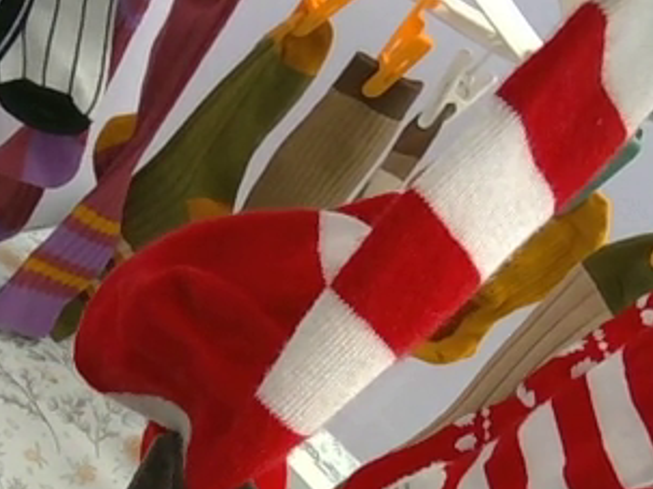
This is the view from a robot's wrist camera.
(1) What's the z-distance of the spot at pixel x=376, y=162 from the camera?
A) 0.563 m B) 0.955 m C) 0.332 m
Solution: A
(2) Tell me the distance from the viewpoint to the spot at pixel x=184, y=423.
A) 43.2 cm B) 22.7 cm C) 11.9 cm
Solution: C
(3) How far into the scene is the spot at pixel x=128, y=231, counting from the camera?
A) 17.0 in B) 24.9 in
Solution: B
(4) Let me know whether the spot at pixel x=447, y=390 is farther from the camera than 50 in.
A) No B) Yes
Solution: A
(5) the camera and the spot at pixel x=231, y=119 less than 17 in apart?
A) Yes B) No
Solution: B
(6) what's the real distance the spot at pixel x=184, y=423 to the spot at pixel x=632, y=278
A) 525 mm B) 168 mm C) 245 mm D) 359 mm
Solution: D
